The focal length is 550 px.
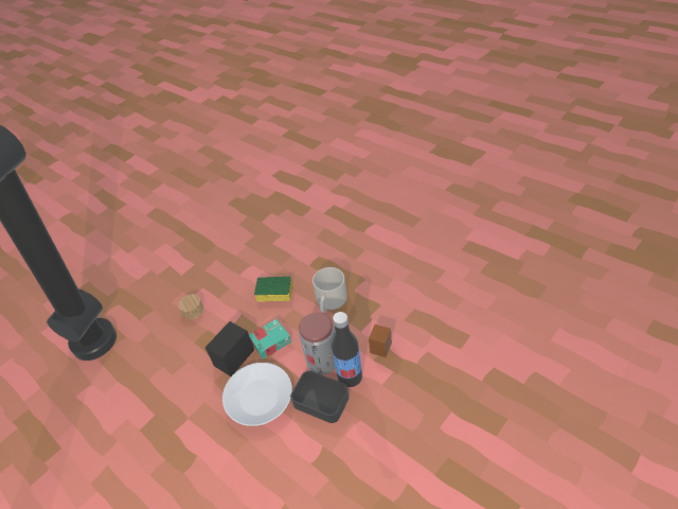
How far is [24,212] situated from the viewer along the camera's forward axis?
42.12 inches

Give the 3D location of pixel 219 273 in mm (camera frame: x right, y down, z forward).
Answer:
(-352, 55, 1594)

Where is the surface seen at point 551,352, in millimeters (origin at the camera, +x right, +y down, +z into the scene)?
(493, 229, 1308)

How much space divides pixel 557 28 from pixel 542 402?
1.802 m

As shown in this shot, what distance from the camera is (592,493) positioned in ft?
3.565

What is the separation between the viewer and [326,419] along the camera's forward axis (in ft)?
4.029

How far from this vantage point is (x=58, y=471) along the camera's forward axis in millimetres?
1212

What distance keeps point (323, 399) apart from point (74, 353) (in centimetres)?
67.7

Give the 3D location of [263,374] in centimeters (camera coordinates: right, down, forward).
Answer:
(-18.6, 29.4, 132.8)

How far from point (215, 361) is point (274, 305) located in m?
0.236

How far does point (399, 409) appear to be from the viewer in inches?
48.91

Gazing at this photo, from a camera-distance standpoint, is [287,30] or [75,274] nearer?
[75,274]

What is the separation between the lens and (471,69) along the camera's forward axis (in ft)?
7.334

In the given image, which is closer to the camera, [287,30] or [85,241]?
[85,241]

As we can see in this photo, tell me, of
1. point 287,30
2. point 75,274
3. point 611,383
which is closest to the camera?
point 611,383

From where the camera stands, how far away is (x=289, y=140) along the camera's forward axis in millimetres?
2030

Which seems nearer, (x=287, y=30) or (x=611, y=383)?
(x=611, y=383)

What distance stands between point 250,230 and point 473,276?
2.251 feet

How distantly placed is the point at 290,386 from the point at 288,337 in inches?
5.55

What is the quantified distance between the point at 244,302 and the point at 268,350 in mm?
199

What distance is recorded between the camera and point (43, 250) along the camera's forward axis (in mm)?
1153

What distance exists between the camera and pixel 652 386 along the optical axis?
4.029 ft

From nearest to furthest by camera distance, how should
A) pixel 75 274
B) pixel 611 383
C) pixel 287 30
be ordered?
pixel 611 383, pixel 75 274, pixel 287 30
